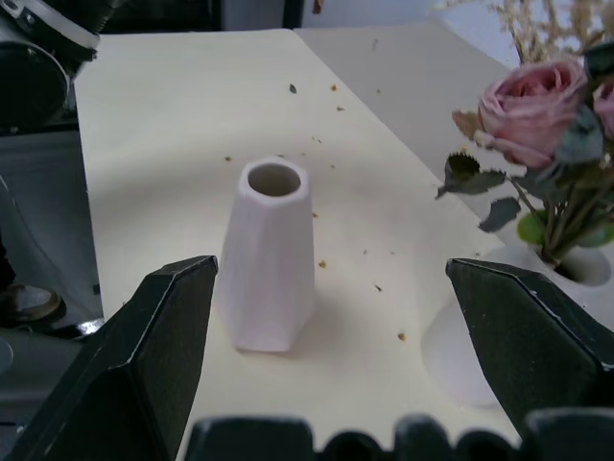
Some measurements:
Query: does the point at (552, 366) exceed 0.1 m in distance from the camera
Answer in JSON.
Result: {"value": false}
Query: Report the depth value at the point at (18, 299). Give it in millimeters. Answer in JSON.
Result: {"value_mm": 904}
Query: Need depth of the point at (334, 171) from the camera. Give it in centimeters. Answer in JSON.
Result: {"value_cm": 44.8}
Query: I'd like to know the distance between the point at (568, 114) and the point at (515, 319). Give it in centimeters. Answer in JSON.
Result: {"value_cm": 9.2}
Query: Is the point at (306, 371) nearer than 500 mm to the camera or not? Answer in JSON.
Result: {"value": true}
